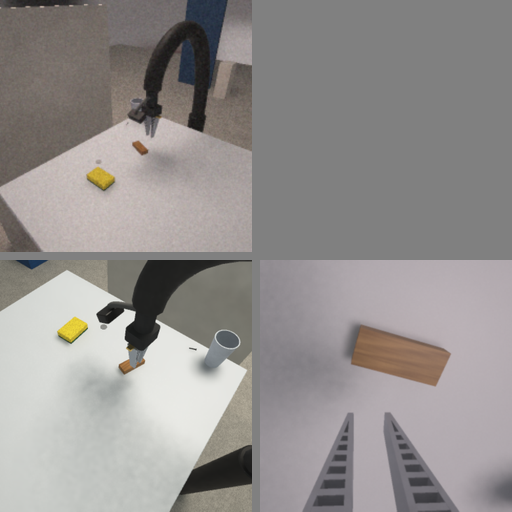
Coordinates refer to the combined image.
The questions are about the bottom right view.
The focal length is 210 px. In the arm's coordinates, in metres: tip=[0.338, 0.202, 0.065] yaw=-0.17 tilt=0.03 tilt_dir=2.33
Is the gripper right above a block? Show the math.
Block: pixel (399, 356)
Spot straight below the gripper: (366, 382)
Gap right in the image ≈ 0.027 m
Gap up in the image ≈ 0.033 m
Image right, in the arm's axes = (cos(yaw), sin(yaw)) = (cos(-0.17), sin(-0.17)) = (0.986, -0.169)
Image up, in the arm's axes = (-sin(yaw), cos(yaw)) = (0.169, 0.986)
Move = gap right * image right + gap up * image up = 0.027 * (0.986, -0.169) + 0.033 * (0.169, 0.986) = (0.032, 0.028) m
Goal = tip + move = (0.338, 0.202) + (0.032, 0.028) = (0.370, 0.230) m
Length of the move = sqrt(0.032^2 + 0.028^2) = 0.043 m
Lined up (within 0.02 m)? 0.043 >= 0.02, so no
